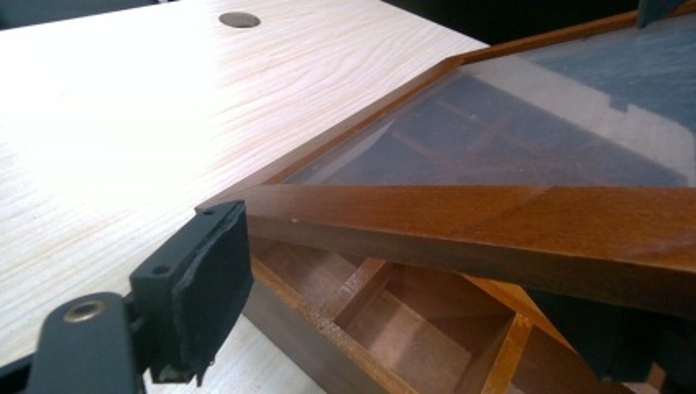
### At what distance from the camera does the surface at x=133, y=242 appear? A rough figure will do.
21 centimeters.

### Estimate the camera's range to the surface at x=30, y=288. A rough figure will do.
18 centimeters.

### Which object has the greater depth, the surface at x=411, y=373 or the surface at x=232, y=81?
The surface at x=232, y=81.

